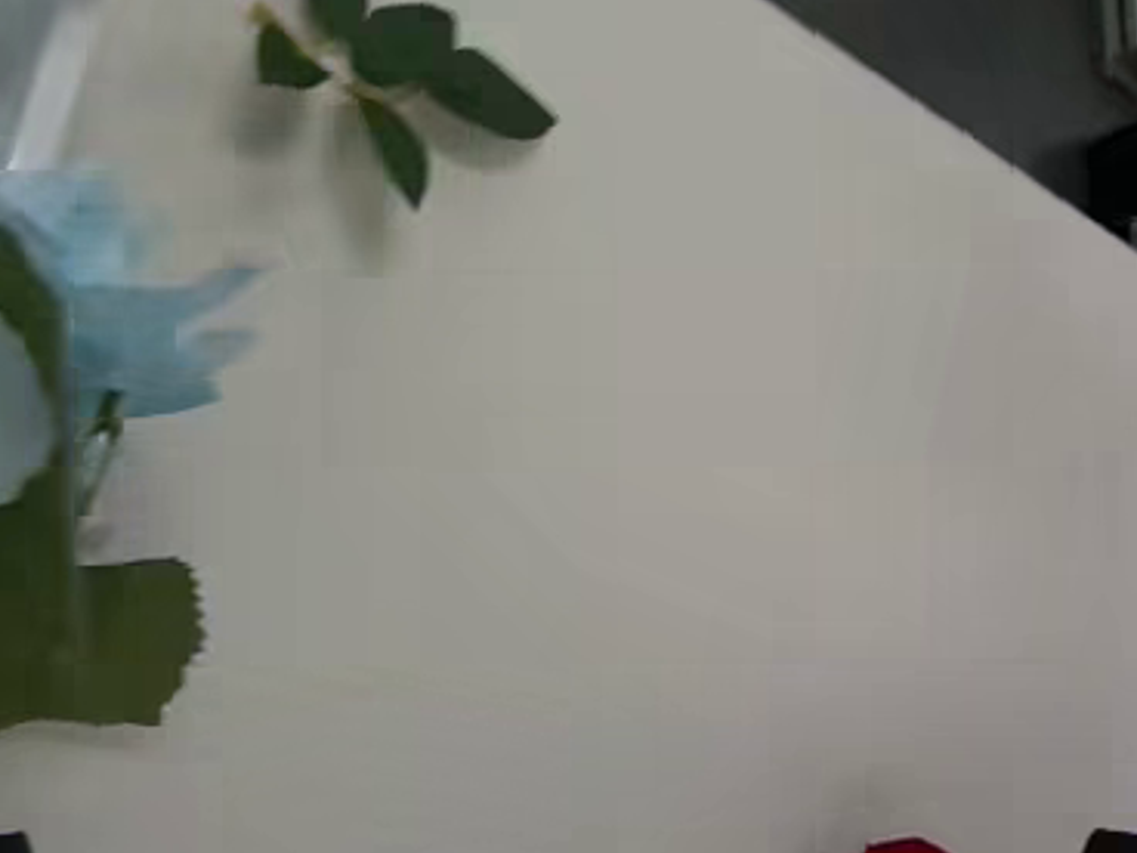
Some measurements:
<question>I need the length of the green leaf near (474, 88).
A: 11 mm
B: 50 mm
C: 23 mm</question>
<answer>B</answer>
